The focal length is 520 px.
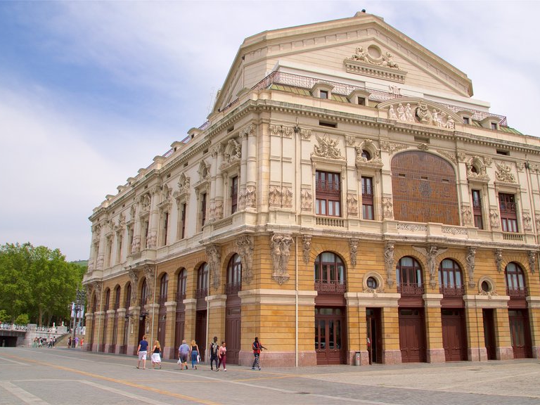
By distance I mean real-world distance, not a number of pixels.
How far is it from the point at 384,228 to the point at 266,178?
883cm

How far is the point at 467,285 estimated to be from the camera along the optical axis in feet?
120

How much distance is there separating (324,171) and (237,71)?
55.0 ft

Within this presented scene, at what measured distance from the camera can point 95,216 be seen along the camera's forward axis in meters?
67.3

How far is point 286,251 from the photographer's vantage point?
32047 millimetres

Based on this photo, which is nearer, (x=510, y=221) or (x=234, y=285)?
(x=234, y=285)

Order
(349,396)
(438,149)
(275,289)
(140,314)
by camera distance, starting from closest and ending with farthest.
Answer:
(349,396) → (275,289) → (438,149) → (140,314)

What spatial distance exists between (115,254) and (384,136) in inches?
1376

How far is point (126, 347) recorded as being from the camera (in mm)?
52168

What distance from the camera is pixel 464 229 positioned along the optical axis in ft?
123

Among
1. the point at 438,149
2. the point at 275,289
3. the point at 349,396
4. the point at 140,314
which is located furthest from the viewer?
the point at 140,314

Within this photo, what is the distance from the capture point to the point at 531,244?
39463 millimetres

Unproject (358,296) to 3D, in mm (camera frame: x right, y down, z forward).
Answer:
(5688, 6050, 33334)

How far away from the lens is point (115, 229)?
5928cm

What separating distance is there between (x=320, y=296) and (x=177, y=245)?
592 inches

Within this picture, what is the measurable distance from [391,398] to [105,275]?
164 feet

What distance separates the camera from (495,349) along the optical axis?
122 ft

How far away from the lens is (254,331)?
31.2 meters

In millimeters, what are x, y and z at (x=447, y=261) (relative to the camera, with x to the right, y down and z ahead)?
(12820, 4290, 37182)

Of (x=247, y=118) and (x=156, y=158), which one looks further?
(x=156, y=158)

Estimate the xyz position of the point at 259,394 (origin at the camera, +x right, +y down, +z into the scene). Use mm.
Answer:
(-350, 6181, 16702)

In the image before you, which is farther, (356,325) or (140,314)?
(140,314)

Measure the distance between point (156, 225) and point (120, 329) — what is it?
547 inches
